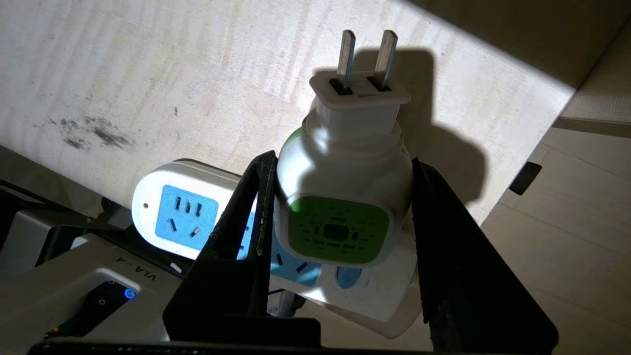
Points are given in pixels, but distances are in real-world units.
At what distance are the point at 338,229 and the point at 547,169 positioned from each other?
1.015 meters

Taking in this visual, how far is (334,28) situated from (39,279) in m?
0.426

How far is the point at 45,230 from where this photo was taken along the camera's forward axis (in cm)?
45.3

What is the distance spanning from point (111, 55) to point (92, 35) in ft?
0.051

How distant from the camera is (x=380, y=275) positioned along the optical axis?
0.180m

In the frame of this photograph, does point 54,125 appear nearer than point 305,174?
No

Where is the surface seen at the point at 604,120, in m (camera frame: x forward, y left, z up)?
(0.144, -0.131, 0.027)

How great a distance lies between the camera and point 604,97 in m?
0.149

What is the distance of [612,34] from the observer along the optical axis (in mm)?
160

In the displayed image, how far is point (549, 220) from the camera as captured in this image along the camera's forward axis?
91.3 cm

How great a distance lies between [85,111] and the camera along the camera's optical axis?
207mm

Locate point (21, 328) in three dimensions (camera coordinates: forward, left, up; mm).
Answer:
(311, 287, -146)

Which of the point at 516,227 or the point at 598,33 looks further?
the point at 516,227

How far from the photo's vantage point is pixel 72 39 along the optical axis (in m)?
0.196

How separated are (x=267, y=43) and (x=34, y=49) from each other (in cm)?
15.1

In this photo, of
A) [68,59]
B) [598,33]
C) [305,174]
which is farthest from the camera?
[68,59]

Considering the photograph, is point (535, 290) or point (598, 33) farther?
point (535, 290)

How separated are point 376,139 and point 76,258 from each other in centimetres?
47.7

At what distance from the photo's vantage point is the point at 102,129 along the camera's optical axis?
0.209 m

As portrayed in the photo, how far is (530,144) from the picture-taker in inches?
6.97

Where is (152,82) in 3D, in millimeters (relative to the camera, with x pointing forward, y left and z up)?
(196, 102, 60)

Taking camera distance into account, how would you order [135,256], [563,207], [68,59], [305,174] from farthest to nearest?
[563,207]
[135,256]
[68,59]
[305,174]

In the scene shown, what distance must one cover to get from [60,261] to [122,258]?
7.2 cm
